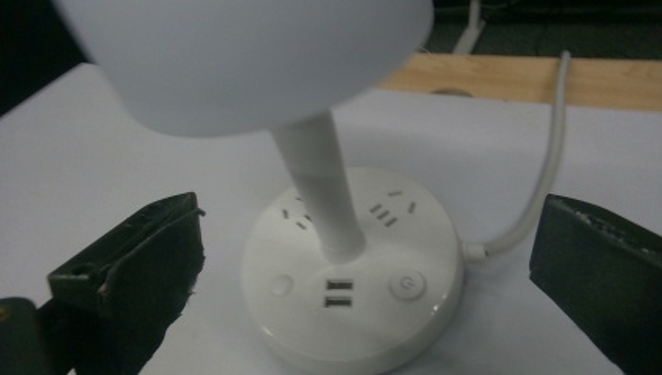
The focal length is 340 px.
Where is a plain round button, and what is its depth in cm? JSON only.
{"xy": [283, 285], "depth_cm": 17.2}
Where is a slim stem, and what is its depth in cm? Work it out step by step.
Position in the image: (319, 183)
Opposite edges: (302, 199), (346, 179)
Span in pixels = sqrt((346 - 302)^2 + (199 - 179)^2) = 48 px
Actual span: about 2.0 cm
Depth = focal length * actual span / span in pixels = 340 * 2.0 / 48 = 14.2 cm
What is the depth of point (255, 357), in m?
0.181
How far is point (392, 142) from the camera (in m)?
0.265
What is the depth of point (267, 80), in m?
0.066
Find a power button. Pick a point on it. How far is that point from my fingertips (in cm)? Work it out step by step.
Where the fingertips would meet: pixel (357, 207), depth: about 11.2 cm
Power button: pixel (406, 282), depth: about 15.8 cm
Ahead = object depth - fingertip depth = 15.8 - 11.2 = 4.6 cm
Right of the fingertips: about 2.7 cm
Down from the fingertips: about 3.8 cm
Distance = sqrt(ahead^2 + right^2 + down^2) = sqrt(4.6^2 + 2.7^2 + 3.8^2) = 6.5 cm
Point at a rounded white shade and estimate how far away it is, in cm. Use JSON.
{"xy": [242, 53], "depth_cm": 6.3}
